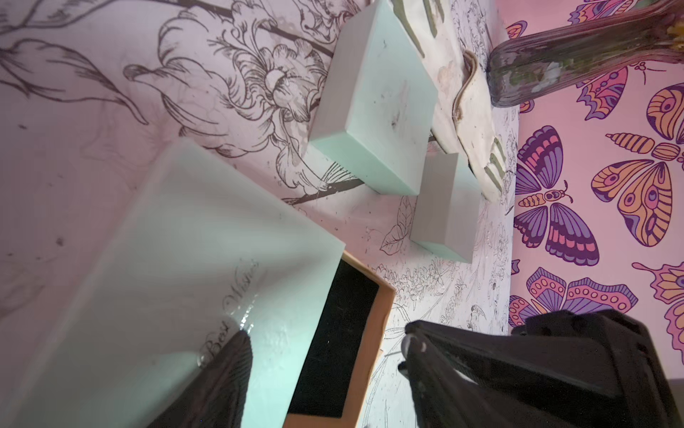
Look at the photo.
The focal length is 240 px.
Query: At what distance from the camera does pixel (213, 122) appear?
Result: about 119 mm
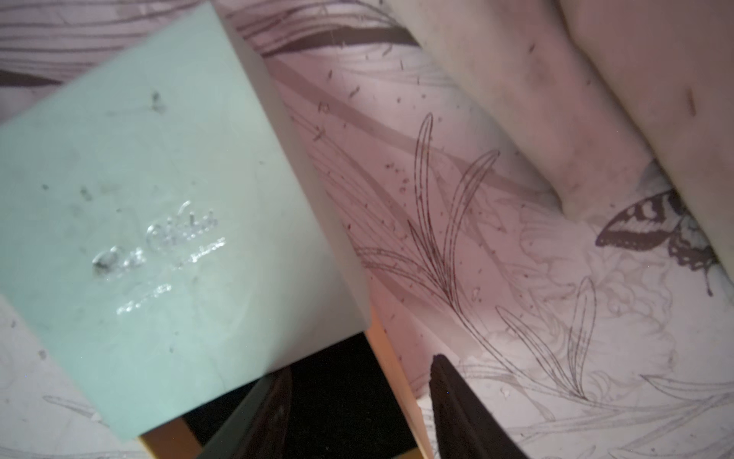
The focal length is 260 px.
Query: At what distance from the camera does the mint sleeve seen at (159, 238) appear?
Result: about 72 mm
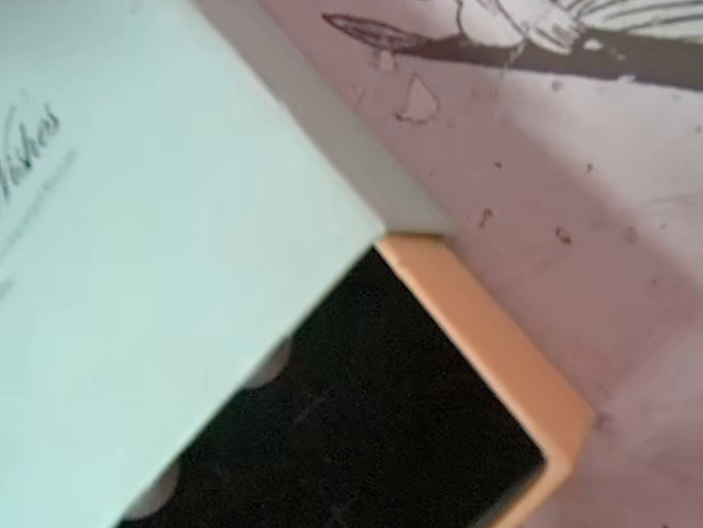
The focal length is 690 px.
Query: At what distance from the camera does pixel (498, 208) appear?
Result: about 116 mm
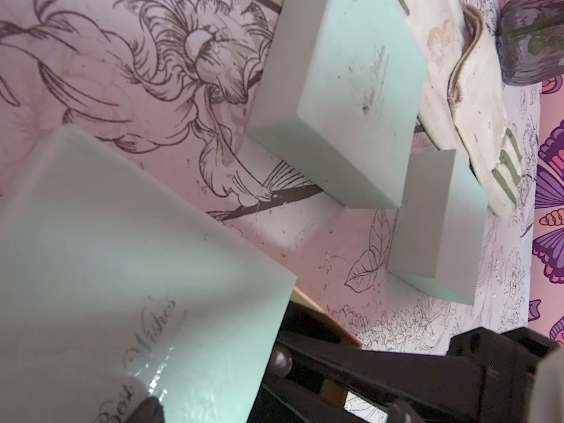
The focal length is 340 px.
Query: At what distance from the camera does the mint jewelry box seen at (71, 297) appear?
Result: about 79 mm
